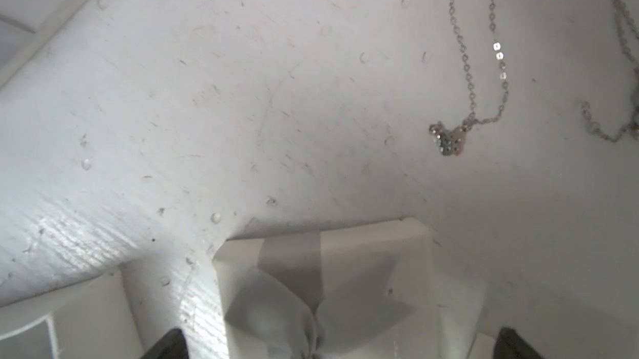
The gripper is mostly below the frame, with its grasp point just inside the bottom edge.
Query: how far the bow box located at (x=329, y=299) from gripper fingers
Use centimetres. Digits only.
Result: 2.0
